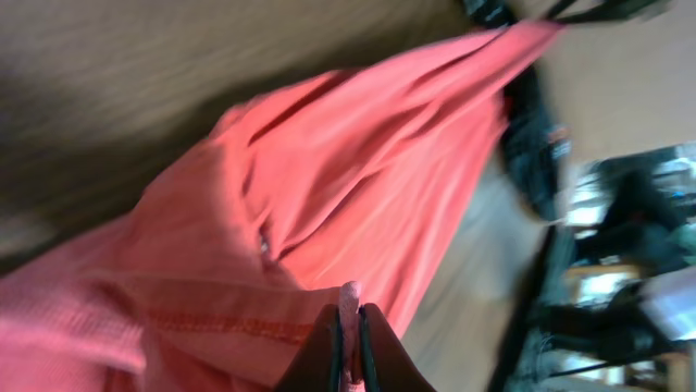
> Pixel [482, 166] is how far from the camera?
It's about 50.6 cm away.
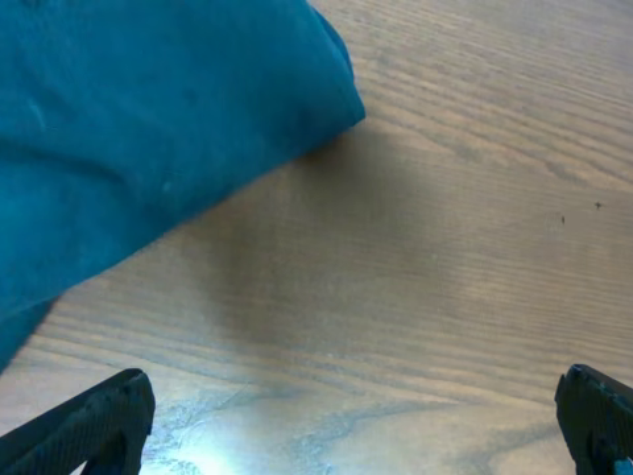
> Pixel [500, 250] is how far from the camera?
It's about 31.0 cm away.
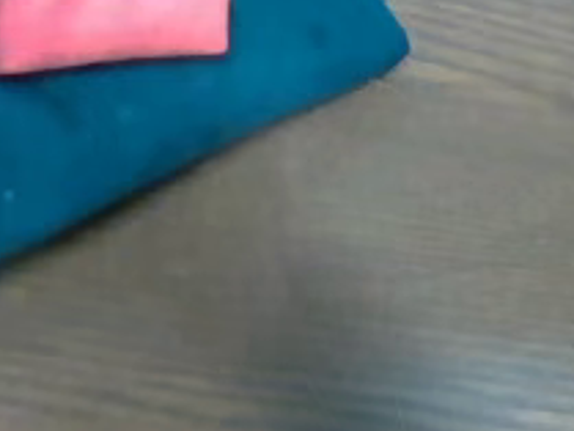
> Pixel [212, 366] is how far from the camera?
It's about 35.4 cm away.
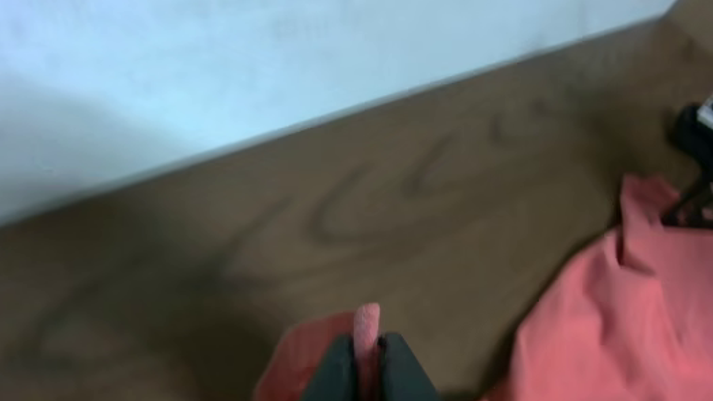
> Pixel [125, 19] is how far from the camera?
It's about 24.3 cm away.
